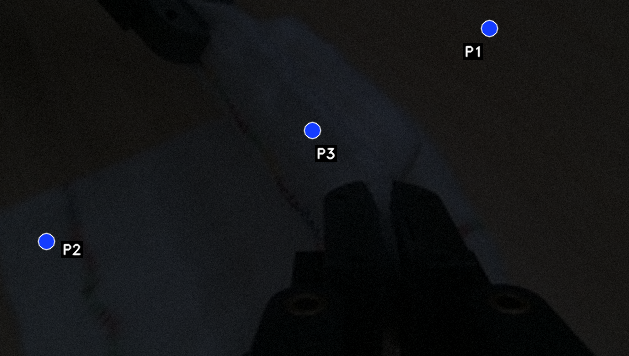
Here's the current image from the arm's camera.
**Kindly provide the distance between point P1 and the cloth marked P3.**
223 mm

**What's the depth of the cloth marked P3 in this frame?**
112 mm

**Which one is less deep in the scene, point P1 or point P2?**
Point P2

